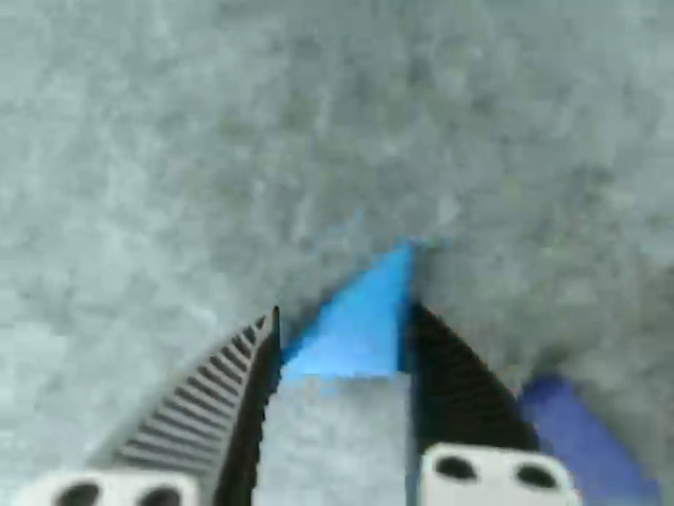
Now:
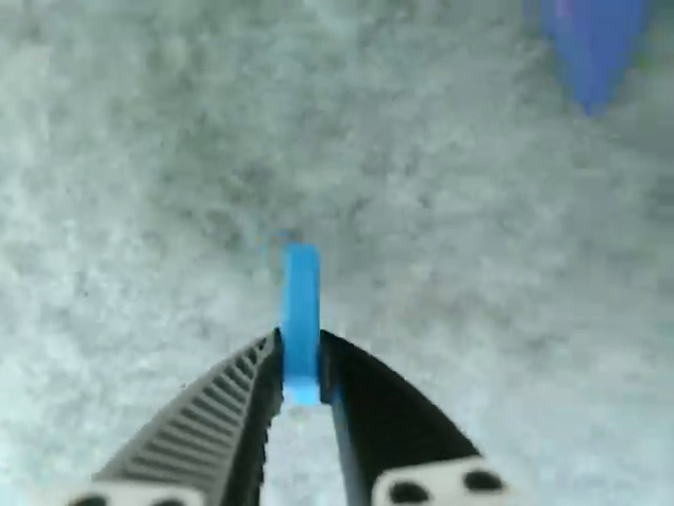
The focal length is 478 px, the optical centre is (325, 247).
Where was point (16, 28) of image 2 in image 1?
[48, 303]
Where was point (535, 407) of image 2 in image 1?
out of view
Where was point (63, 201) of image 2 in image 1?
[25, 433]
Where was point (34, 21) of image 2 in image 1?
[69, 305]
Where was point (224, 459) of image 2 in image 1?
on the gripper
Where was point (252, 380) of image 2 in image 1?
on the gripper
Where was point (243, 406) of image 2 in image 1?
on the gripper
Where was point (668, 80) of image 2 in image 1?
out of view
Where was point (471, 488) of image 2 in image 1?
on the gripper
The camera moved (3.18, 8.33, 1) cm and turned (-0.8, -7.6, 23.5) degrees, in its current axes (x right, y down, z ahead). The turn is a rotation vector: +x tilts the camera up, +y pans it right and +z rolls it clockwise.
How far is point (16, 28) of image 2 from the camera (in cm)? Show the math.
Same point in image 1: (48, 303)
Lens distortion: small
Without the rotation = (48, 303) rotated by (0.8, 7.6, -23.5) degrees = (166, 380)
Disparity in y = 380 - 28 = 352 px
Pixels from centre = 380 - 247 = 133 px
Depth = (focal length × move down - pixels from centre × move ahead) / disparity = (478 × 8.33 - 133 × 1) / 352 = (3981.74 - 133) / 352 = 3848.74 / 352 = 10.9 cm
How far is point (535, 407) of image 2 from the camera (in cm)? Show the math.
Same point in image 1: out of view, so can't triangulate
Estimated depth ≈ 13.7 cm
